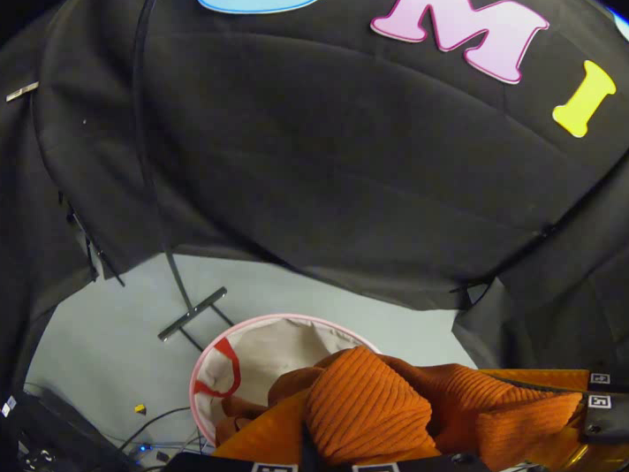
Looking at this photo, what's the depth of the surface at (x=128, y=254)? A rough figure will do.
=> 92 centimeters
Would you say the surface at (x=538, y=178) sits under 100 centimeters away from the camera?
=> Yes
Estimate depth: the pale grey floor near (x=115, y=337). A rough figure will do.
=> 78 centimeters
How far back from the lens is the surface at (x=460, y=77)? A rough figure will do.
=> 41 centimeters
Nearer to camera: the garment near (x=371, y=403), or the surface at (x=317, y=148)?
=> The garment near (x=371, y=403)
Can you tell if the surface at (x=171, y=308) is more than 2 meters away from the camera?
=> No
